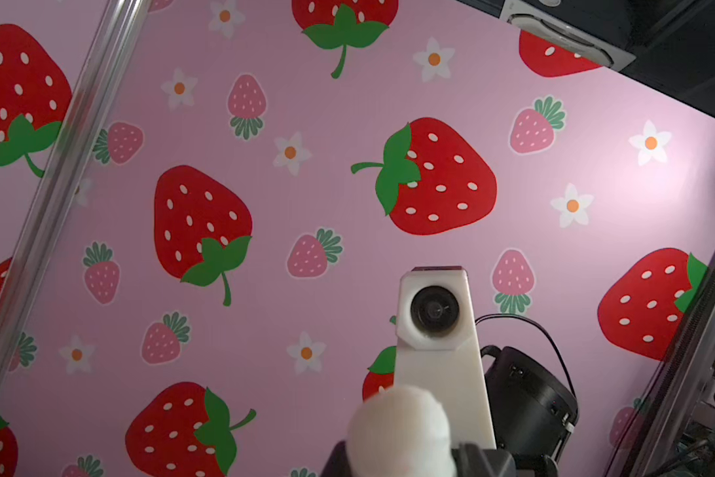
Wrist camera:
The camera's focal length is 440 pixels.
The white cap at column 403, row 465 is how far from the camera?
Somewhere near 0.065 m.
